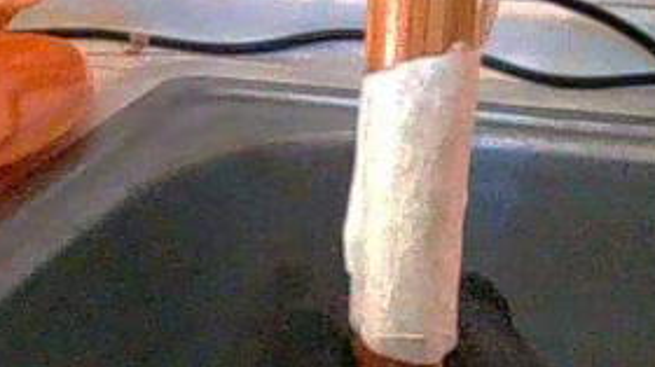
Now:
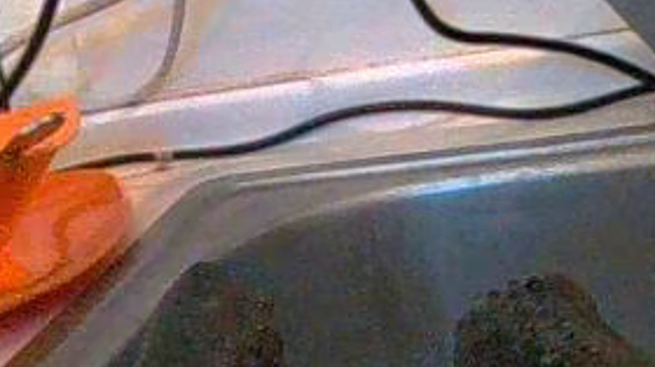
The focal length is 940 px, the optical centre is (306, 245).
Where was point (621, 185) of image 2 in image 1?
[629, 179]
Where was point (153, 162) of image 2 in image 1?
[125, 43]
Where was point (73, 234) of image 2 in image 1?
[24, 110]
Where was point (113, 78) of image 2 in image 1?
out of view
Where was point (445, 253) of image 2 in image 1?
hidden
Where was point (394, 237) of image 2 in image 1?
hidden
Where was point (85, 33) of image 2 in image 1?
out of view
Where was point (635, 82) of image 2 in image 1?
out of view
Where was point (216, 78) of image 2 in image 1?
out of view
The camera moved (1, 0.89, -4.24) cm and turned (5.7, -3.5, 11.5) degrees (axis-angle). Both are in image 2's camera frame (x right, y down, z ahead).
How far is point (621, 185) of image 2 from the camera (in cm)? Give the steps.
Match in image 1: (629, 179)
Lens distortion: small
Without the rotation = (629, 179) rotated by (-5.7, 3.5, -11.5) degrees = (682, 202)
Parallax in x = 682 - 621 = 61 px
Pixels from centre = 682 - 306 = 376 px
Depth = (focal length × move right - pixels from centre × move ahead) / parallax = (940 × 1 - 376 × (-4.24)) / 61 = (940 - (-1594.24)) / 61 = 2534.24 / 61 = 41.5 cm
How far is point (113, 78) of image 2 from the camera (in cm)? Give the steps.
Match in image 1: out of view, so can't triangulate
Depth ≈ 55.7 cm
